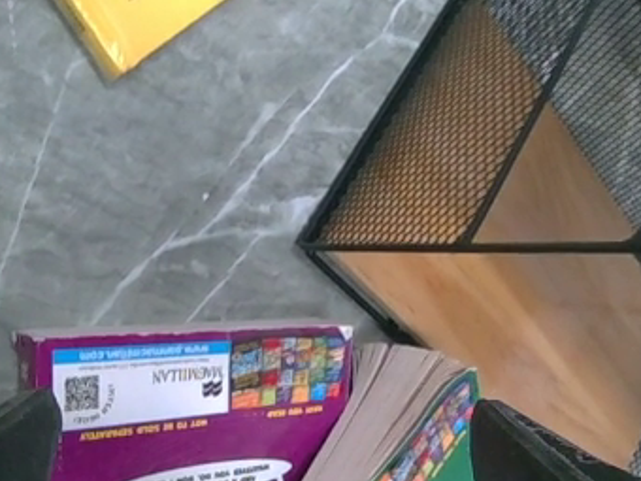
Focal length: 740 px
### If the camera pans right, does the purple book leave the frame later or earlier than whatever is at the centre right now?
earlier

### Rotate the picture 90 degrees clockwise: which edge, top or bottom, is the purple book now closer to?
top

